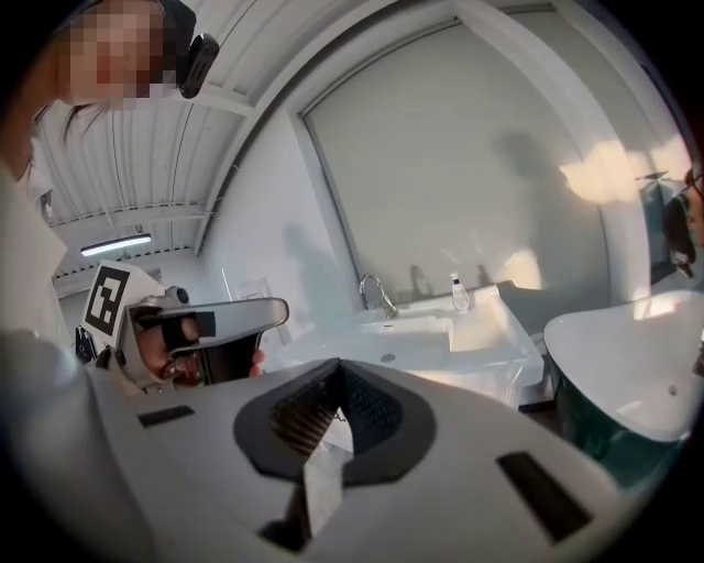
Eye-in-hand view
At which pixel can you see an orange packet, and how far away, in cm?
Not in view.

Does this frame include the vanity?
Yes.

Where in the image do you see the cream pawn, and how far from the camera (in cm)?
Not in this picture.

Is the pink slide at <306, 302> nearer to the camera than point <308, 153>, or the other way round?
Not in this picture.

